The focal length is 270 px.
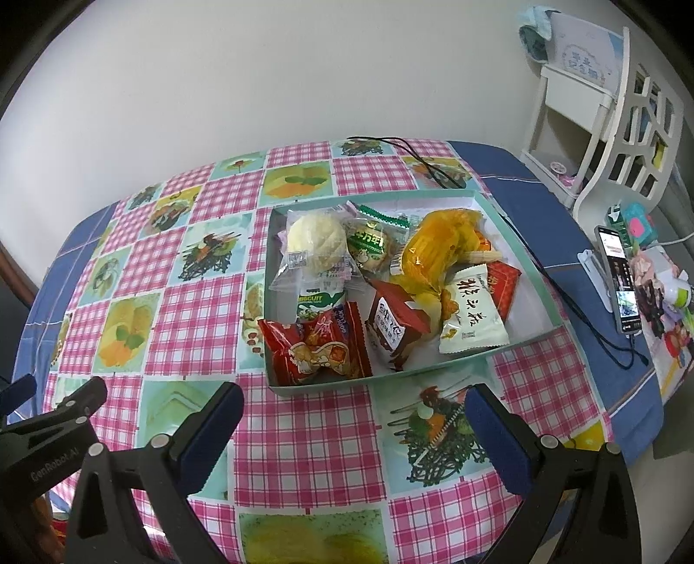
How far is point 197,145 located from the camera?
42.1 cm

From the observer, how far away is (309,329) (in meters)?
0.20

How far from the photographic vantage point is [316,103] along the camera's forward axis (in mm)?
412

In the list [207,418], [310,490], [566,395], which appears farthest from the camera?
[566,395]

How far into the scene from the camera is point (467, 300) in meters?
0.23

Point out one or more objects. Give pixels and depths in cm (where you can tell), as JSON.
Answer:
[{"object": "white packet", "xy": [470, 316], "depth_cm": 22.2}, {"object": "white chair", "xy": [625, 129]}, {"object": "yellow bag", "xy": [438, 251], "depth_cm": 22.3}, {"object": "pale round bun", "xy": [314, 242], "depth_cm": 22.8}, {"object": "red packet", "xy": [321, 347], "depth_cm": 19.4}, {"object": "phone", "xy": [618, 277]}]

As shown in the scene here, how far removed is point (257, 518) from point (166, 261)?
0.34 meters

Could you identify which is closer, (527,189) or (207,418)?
(207,418)

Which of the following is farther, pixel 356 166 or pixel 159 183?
pixel 159 183

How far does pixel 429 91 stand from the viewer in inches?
15.97

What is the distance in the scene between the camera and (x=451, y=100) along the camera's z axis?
42.1 centimetres

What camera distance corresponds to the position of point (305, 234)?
23.0 cm

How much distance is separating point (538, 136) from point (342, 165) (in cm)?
57.0

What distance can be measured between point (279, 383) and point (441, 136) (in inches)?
23.24

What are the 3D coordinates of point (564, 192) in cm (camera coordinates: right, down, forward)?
(47.8, -25.3, 41.4)

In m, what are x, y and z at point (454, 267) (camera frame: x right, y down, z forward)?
(0.106, -0.039, 0.258)

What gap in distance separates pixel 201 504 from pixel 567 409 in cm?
35.0

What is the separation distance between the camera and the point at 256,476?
17.3 centimetres
